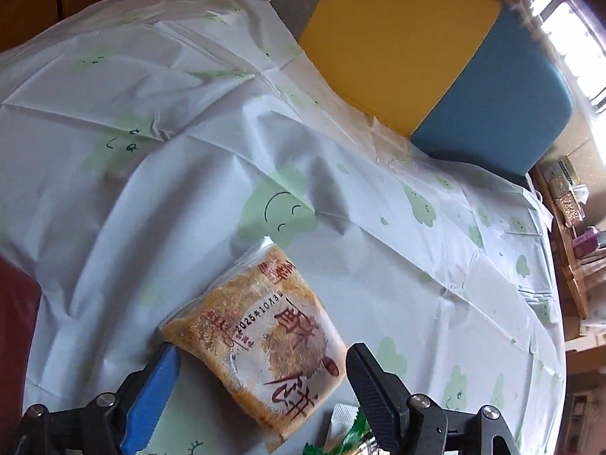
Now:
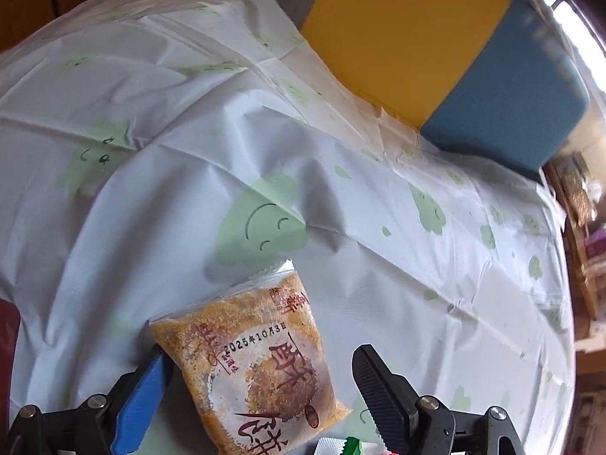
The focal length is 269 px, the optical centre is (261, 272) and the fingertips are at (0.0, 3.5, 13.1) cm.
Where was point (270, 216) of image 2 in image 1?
[285, 203]
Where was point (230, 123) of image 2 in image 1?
[247, 122]
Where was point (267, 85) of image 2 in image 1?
[272, 92]
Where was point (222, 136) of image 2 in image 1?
[242, 132]
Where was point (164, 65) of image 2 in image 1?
[179, 68]
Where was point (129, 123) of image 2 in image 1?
[154, 118]
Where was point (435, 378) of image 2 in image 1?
[433, 355]
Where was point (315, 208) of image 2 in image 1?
[322, 198]
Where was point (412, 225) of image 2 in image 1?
[406, 217]
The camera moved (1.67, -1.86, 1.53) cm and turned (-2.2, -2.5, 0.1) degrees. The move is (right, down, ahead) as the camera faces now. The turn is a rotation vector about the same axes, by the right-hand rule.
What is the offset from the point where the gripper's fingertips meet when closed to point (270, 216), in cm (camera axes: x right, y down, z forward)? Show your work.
Match in image 1: (285, 203)
Lens distortion: small
With the camera's turn undone = (285, 203) rotated by (2.2, 2.5, -0.1) degrees = (297, 191)
Parallax in x = 297 − 270 = 27 px
Pixels from centre = 297 − 261 = 36 px
Depth = (focal length × move right − pixels from centre × move ahead) / parallax = (269 × 1.67 − 36 × 1.53) / 27 = (449.23 − 55.08) / 27 = 394.15 / 27 = 14.6 cm
Right of the camera = (x − centre x) × depth / focal length = (270 − 261) × 14.6 / 269 = 0.5 cm
Down from the camera = (y − centre y) × depth / focal length = (216 − 272) × 14.6 / 269 = -3.0 cm
Offset = (right, down, depth) − fingertips = (0.5, -3.0, 14.6) − (0.0, 3.5, 13.1) = (0.5, -6.5, 1.5) cm
Between the fingers? no
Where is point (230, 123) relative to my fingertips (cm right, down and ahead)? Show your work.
Match in image 1: (247, 122)
Lens distortion: too large to triangulate
Estimated depth ≈ 14.5 cm
Right of the camera ≈ -1.9 cm
Down from the camera ≈ -9.1 cm
Offset = (right, down, depth) − fingertips = (-1.9, -9.1, 14.5) − (0.0, 3.5, 13.1) = (-1.9, -12.6, 1.4) cm
Between the fingers? no
